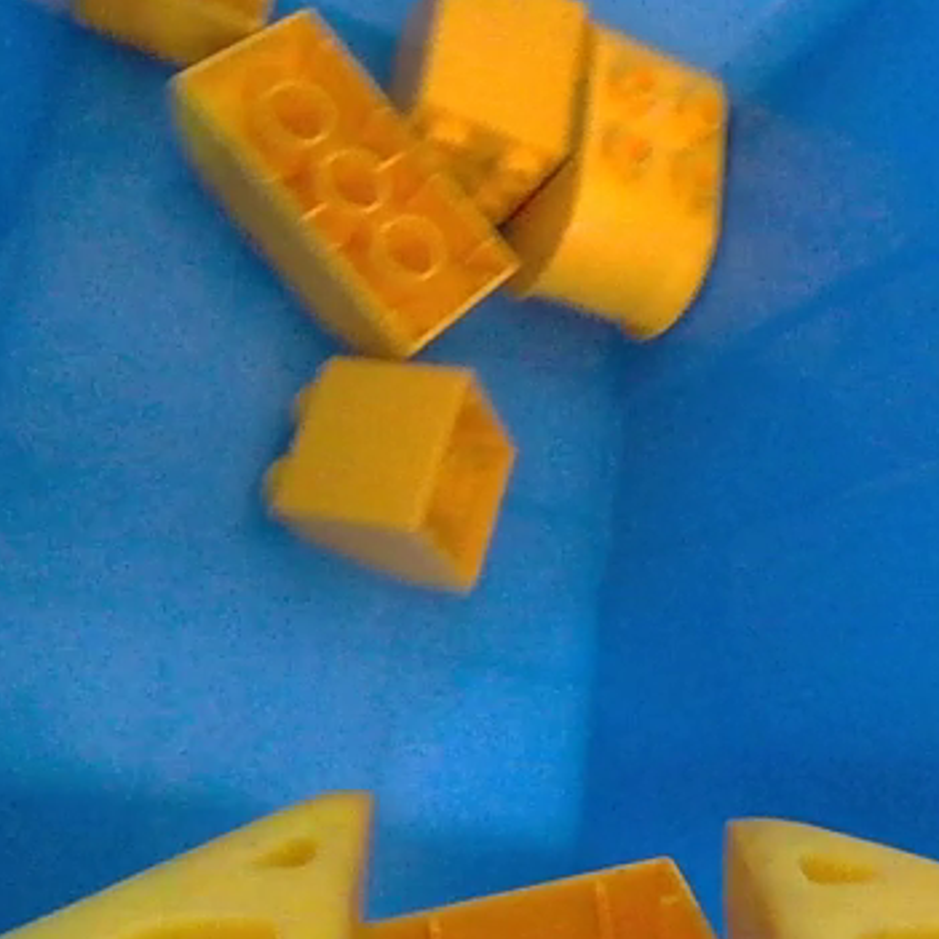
Suppose a robot must pull the yellow brick at (295, 140), not push it, so it lines up with the image centre. Which side of the yellow brick at (295, 140) should the gripper hold, right or left? -> right
Counting the orange lego at (616, 234) and the yellow brick at (295, 140), how many lie further left in the image than the yellow brick at (295, 140): none or one? -> none
